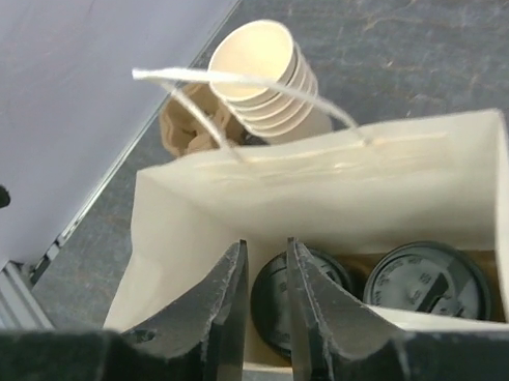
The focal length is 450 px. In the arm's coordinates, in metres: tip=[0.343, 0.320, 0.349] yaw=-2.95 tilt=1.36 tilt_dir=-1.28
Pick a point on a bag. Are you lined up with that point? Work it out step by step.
Bag: pixel (369, 188)
Going straight down, the gripper lands at: (419, 360)
Offset right in the image ~ 0.011 m, after correcting for the viewing angle (in raw pixels, the point is left of the landing spot)
Offset up in the image ~ 0.081 m
Image right, in the arm's axes = (cos(yaw), sin(yaw)) = (cos(-2.95), sin(-2.95)) = (-0.982, -0.190)
Image up, in the arm's axes = (-sin(yaw), cos(yaw)) = (0.190, -0.982)
Move = offset right * image right + offset up * image up = 0.011 * (-0.982, -0.190) + 0.081 * (0.190, -0.982) = (0.005, -0.082) m
Target = tip + move = (0.343, 0.320) + (0.005, -0.082) = (0.348, 0.238) m
Distance to move = sqrt(0.005**2 + (-0.082)**2) = 0.082 m
Lined up (within 0.02 m)? 0.082 >= 0.02, so no
